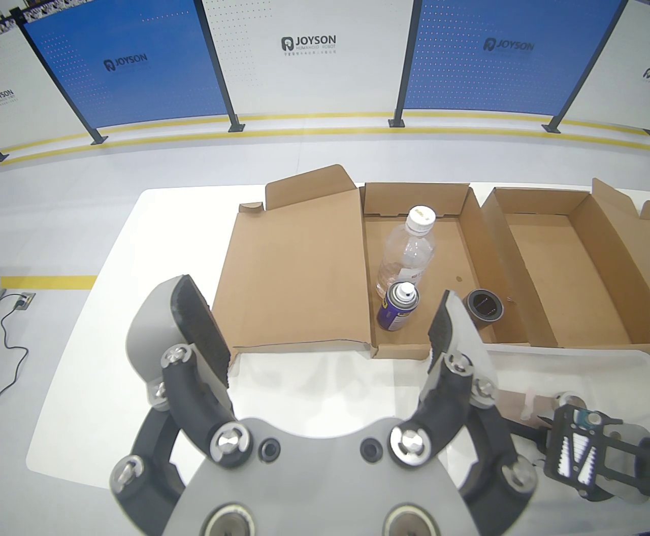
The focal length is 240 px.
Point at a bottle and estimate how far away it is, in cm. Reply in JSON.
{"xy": [409, 250], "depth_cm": 30.3}
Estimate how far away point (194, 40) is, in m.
1.683
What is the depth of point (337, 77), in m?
1.926
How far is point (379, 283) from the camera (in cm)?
41.8
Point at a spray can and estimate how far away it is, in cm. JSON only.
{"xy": [400, 300], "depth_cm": 31.2}
